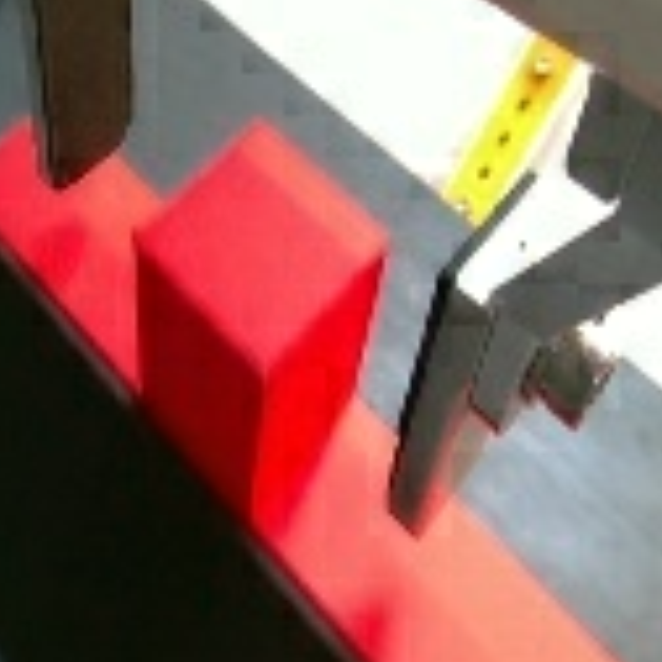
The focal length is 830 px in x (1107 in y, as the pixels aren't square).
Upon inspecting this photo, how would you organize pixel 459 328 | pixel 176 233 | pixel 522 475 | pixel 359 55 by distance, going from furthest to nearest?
pixel 359 55, pixel 522 475, pixel 176 233, pixel 459 328

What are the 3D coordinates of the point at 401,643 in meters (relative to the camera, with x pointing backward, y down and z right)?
(-0.141, 0.040, 0.012)

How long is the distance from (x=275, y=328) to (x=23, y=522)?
0.218 ft

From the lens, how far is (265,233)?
0.14 metres

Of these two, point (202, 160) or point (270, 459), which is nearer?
point (270, 459)

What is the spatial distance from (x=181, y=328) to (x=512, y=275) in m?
0.05

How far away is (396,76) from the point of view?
23.75 inches

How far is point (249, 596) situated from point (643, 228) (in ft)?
0.25

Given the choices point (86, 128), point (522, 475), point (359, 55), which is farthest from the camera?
point (359, 55)

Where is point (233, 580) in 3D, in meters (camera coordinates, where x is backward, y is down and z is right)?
(-0.142, 0.033, -0.017)

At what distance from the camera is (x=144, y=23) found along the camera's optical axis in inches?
21.59

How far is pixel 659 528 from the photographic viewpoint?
1.378ft

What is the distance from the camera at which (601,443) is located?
0.44 metres

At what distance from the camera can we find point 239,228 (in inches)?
5.40

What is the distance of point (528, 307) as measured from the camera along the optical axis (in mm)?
105

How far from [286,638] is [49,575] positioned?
50 millimetres

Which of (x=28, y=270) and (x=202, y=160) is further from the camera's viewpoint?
(x=202, y=160)

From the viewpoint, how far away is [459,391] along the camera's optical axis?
0.12 m

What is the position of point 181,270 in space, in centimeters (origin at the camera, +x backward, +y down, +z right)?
(-13.1, -0.7, -2.4)

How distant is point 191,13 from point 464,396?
0.49 m

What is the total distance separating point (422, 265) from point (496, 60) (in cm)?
15.9

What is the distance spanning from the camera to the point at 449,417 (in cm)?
11.8

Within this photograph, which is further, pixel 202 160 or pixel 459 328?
pixel 202 160
